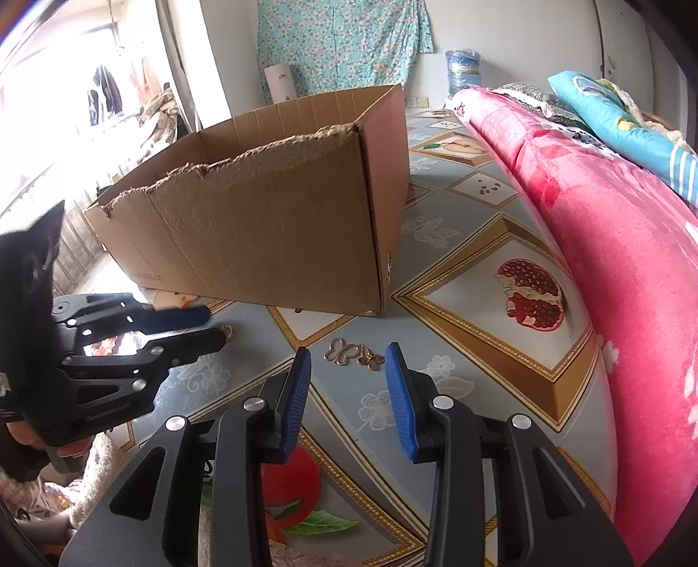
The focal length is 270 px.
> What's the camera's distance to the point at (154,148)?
Looks like 1369 millimeters.
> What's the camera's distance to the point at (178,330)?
Looks like 183 millimeters.
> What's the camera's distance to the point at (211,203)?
Looks like 126 millimeters.
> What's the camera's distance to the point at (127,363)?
Looks like 100 millimeters.
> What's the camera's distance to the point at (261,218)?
Looks like 126 millimeters.
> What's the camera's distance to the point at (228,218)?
Looks like 132 millimeters.
